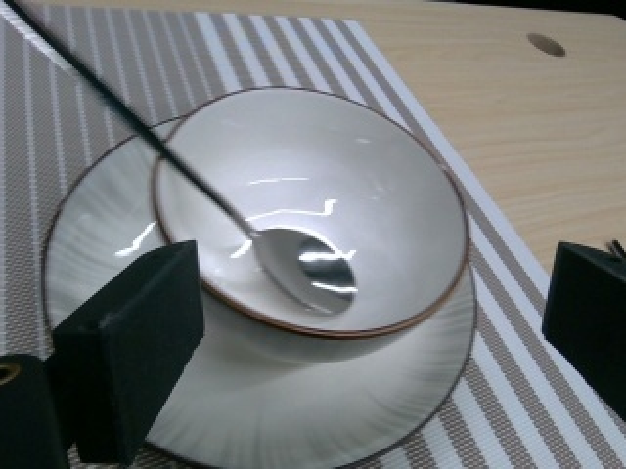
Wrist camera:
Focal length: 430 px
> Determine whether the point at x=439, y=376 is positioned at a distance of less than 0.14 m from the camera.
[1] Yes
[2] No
2
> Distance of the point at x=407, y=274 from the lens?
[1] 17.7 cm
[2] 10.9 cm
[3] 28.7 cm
1
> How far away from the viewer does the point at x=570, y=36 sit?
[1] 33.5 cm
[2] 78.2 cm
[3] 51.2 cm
3
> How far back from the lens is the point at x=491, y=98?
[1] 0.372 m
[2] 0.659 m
1
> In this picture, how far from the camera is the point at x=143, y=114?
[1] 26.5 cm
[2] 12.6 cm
1
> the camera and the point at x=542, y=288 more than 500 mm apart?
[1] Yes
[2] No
2
